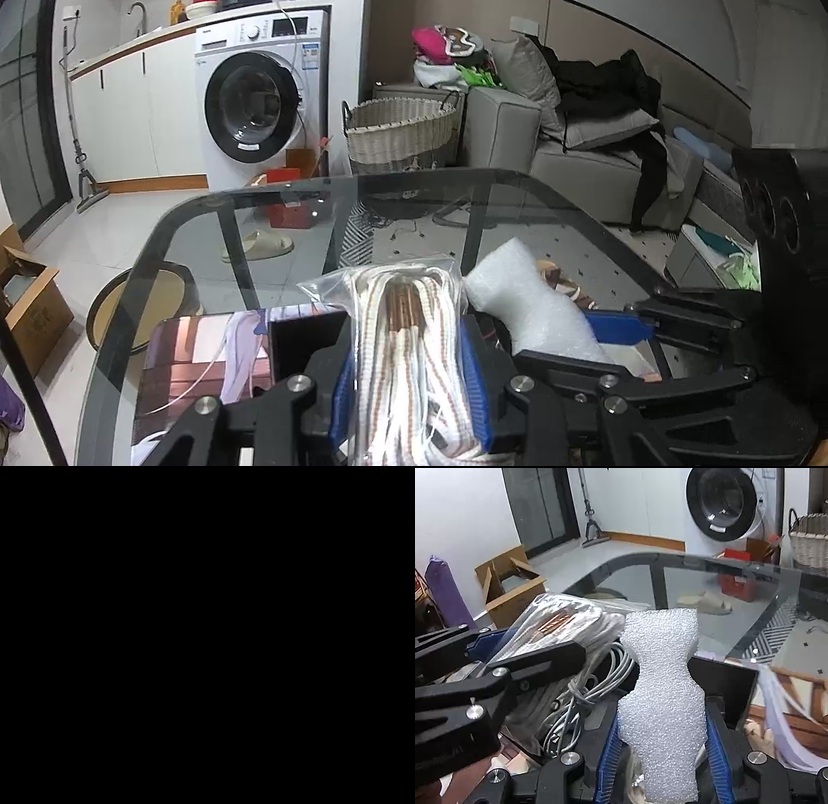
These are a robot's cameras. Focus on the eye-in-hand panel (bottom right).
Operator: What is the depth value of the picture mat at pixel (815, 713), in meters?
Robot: about 0.18 m
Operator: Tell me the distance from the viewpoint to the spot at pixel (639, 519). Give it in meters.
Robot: about 1.89 m
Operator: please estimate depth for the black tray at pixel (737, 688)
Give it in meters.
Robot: about 0.17 m
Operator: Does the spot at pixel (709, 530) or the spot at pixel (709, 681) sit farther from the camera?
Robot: the spot at pixel (709, 530)
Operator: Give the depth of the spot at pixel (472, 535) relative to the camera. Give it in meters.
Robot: about 1.22 m
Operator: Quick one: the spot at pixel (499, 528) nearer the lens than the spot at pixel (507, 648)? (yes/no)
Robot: no
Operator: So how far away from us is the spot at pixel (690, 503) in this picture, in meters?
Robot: about 1.32 m
